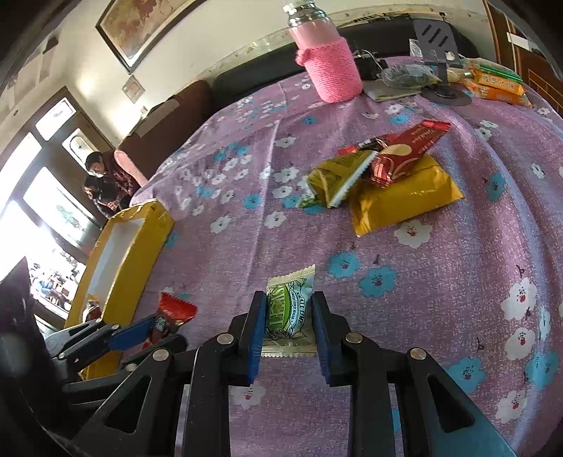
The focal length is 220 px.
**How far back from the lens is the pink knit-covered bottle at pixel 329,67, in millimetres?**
I'd say 234 millimetres.

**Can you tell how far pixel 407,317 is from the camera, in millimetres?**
104 millimetres.

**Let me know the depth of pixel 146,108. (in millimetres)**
It's about 1743 millimetres away.

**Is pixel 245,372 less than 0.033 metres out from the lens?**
nope

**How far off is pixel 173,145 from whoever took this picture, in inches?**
I'd estimate 49.8 inches.

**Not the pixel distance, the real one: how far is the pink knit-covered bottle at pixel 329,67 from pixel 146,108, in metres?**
Close to 2.601 metres.

